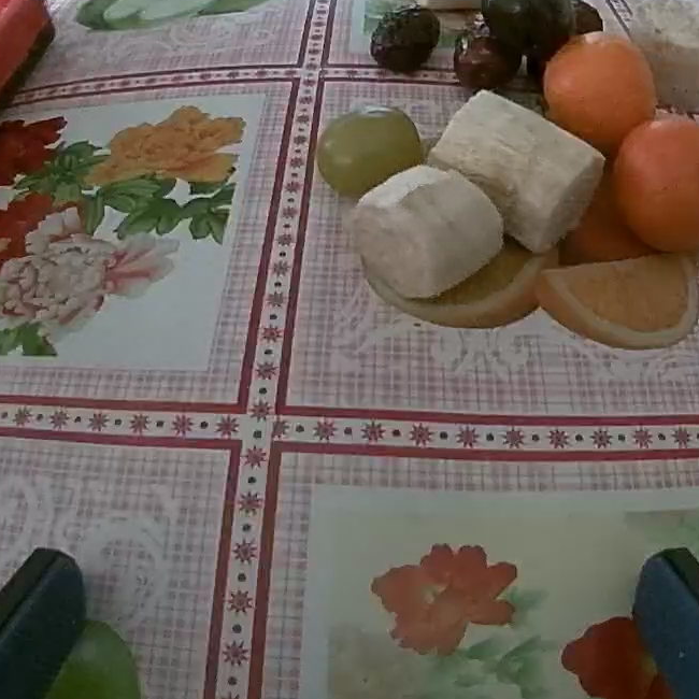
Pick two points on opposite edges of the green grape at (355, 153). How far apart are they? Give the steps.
True size ≈ 2.6 cm
Edges: (319, 175), (412, 121)
Size in the image = sqrt((412 - 319)^2 + (175 - 121)^2) = 108 px
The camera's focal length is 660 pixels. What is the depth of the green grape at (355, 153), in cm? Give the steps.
Distance from the camera = focal length * true size / size in the image = 660 * 2.6 / 108 = 15.9 cm
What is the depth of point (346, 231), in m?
0.157
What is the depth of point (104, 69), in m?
0.201
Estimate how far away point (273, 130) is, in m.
0.178
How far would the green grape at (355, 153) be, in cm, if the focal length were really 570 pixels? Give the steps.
Distance from the camera = focal length * true size / size in the image = 570 * 2.6 / 108 = 13.7 cm
